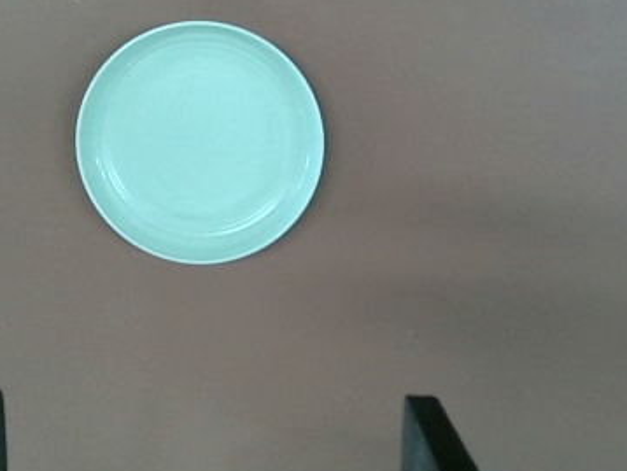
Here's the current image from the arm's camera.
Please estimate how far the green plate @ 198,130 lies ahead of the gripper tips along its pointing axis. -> ~0.41 m
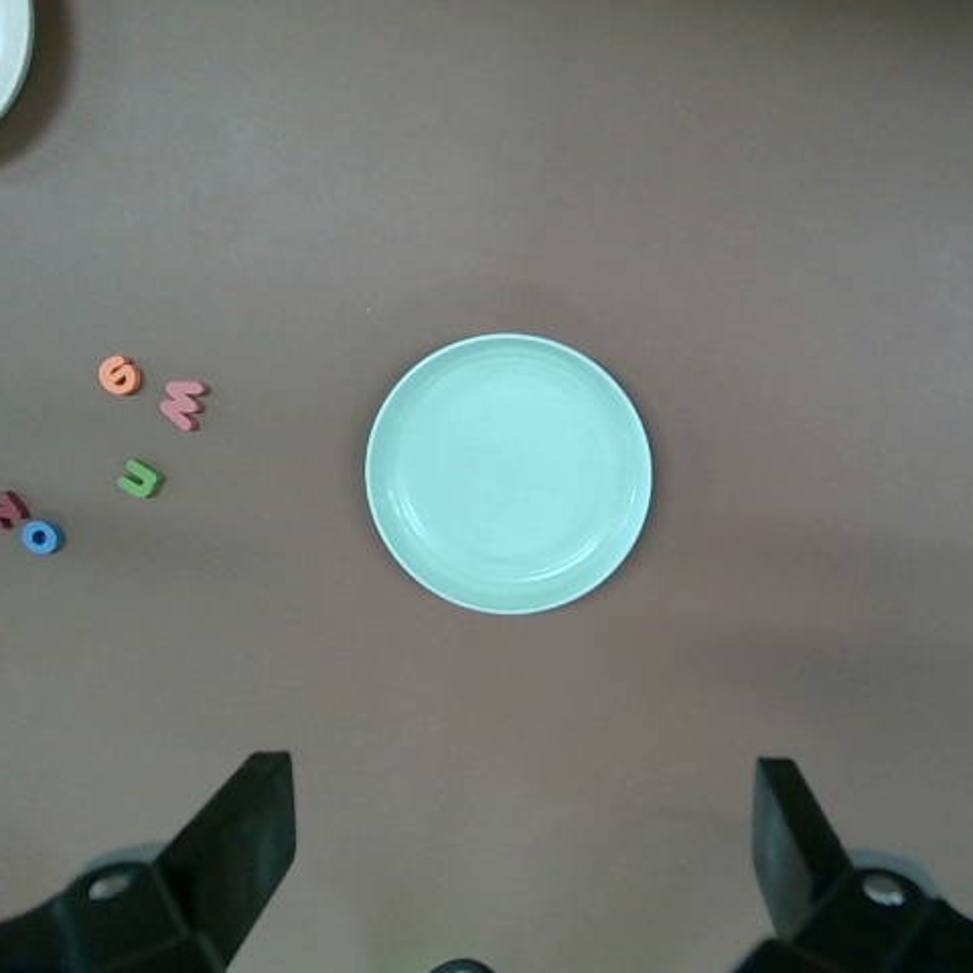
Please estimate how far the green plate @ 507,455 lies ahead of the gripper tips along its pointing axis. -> ~0.41 m
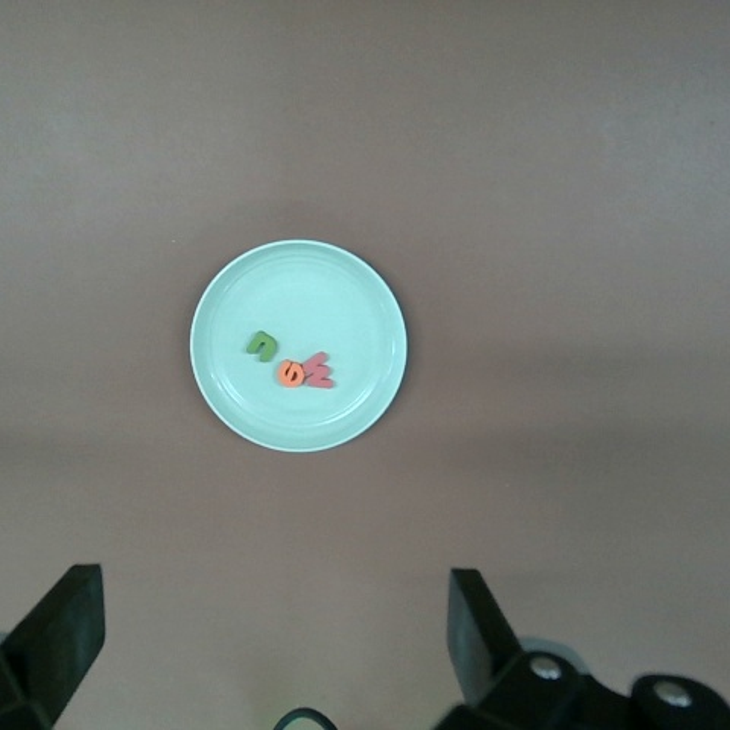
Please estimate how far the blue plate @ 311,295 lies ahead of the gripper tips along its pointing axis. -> ~0.40 m
